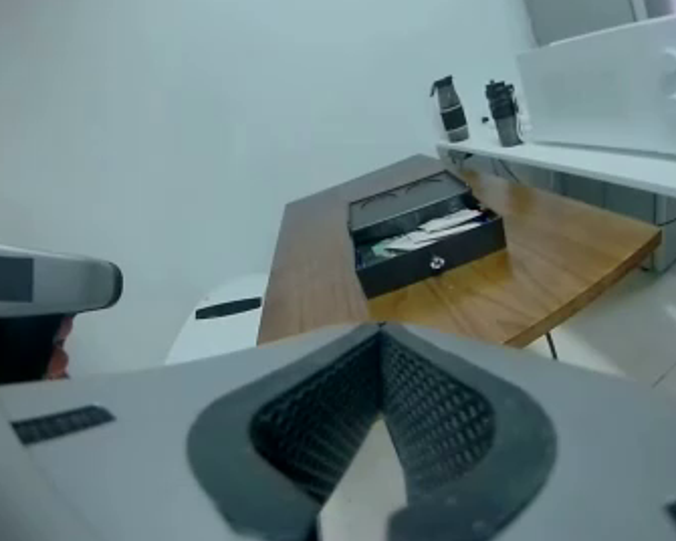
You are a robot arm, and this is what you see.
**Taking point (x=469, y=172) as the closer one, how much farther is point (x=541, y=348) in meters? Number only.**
0.260

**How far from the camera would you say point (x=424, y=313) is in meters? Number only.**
0.400

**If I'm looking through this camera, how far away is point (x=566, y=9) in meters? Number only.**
0.657

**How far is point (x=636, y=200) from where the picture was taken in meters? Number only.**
0.851

